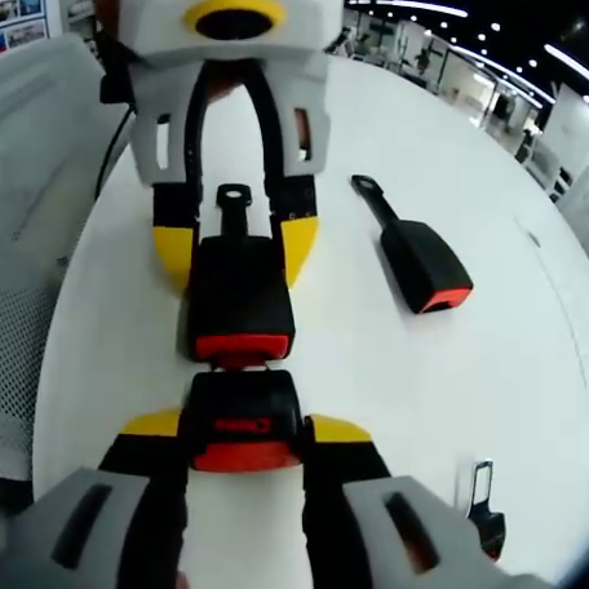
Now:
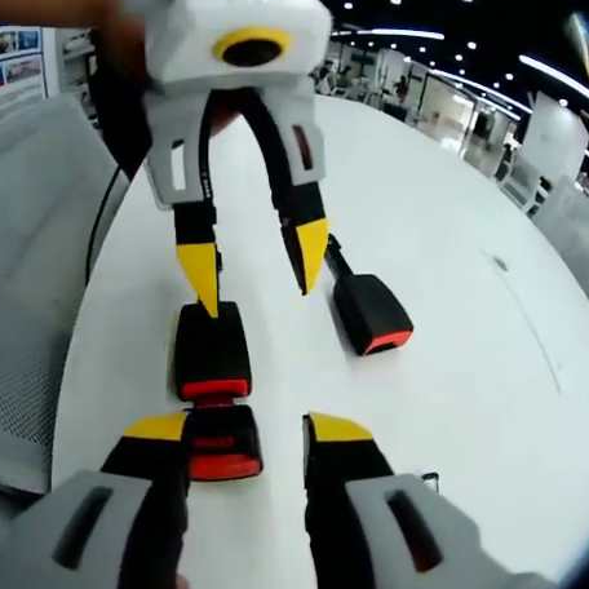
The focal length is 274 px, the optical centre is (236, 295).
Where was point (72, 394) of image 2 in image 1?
[58, 356]
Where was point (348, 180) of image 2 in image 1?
[380, 130]
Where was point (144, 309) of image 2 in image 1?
[150, 249]
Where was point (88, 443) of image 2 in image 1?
[74, 420]
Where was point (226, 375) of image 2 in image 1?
[258, 328]
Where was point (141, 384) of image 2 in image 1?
[143, 342]
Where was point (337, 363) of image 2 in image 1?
[390, 322]
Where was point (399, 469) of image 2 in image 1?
[453, 455]
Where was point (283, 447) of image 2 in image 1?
hidden
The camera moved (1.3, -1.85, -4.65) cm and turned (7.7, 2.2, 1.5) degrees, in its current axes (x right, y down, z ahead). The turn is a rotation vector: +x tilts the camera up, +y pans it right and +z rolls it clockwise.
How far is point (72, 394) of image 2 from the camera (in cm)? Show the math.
Match in image 1: (58, 356)
Lens distortion: too large to triangulate
Estimated depth ≈ 17.9 cm
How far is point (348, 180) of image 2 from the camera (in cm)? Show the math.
Match in image 1: (380, 130)
Lens distortion: too large to triangulate
Estimated depth ≈ 42.4 cm
